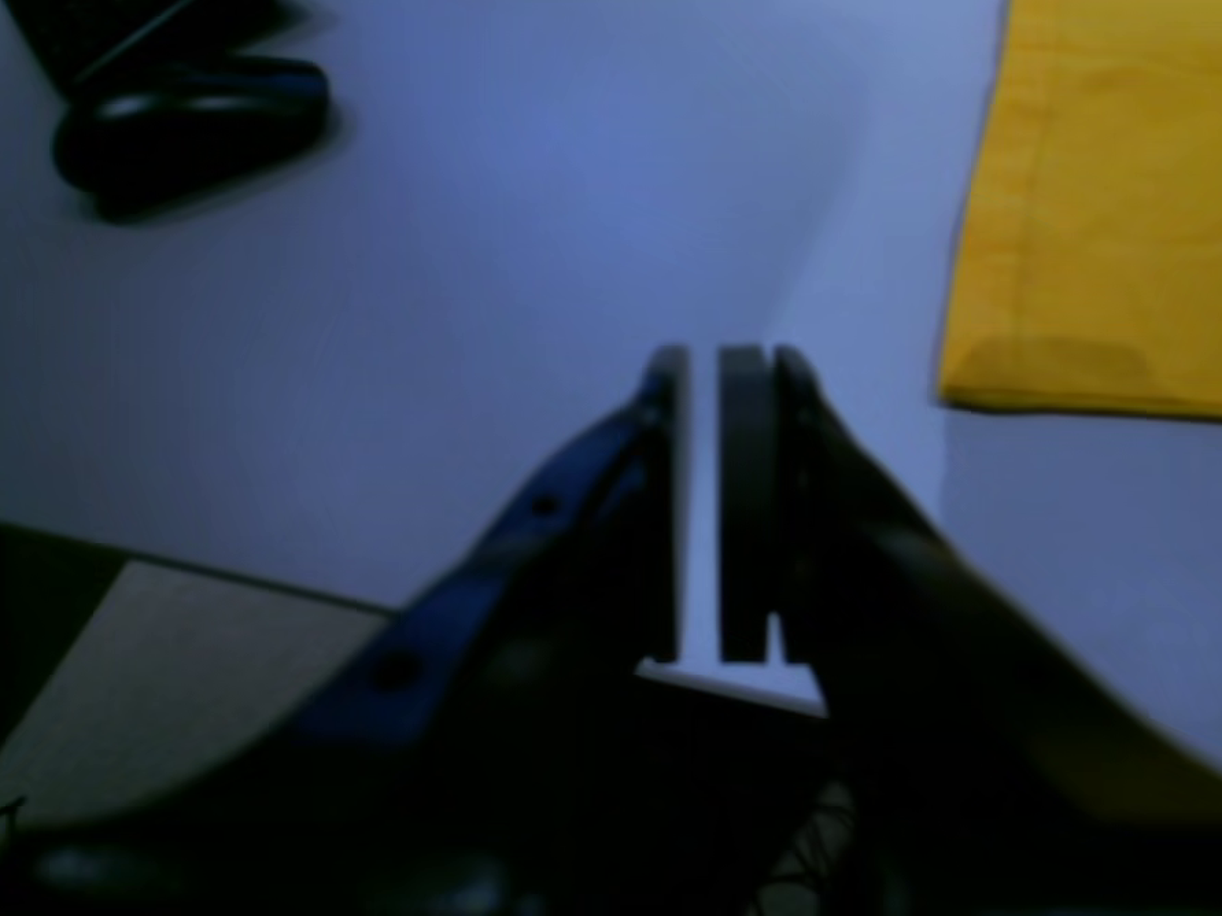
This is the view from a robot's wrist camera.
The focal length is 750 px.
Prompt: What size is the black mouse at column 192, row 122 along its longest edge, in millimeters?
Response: About 112mm

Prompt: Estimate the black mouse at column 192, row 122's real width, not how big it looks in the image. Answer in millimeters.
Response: About 52mm

